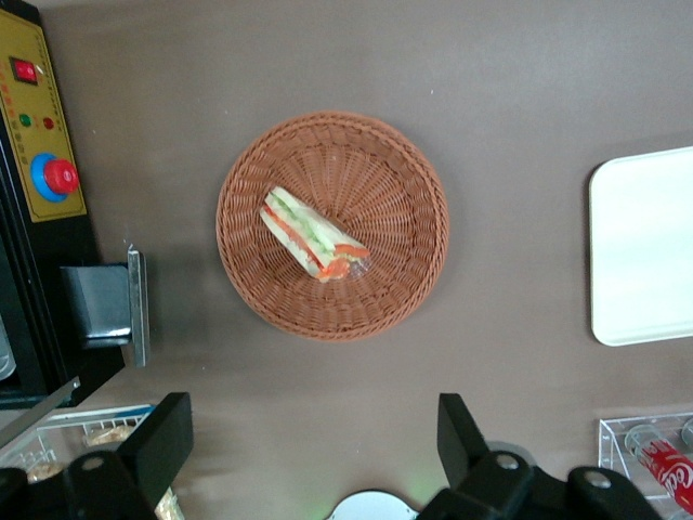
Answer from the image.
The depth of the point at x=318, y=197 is 555 millimetres.
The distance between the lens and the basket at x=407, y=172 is 524 millimetres.
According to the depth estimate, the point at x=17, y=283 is 452 millimetres from the camera.
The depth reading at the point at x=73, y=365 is 514 millimetres.
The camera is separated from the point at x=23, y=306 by 459 millimetres.
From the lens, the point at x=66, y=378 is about 503 millimetres away.
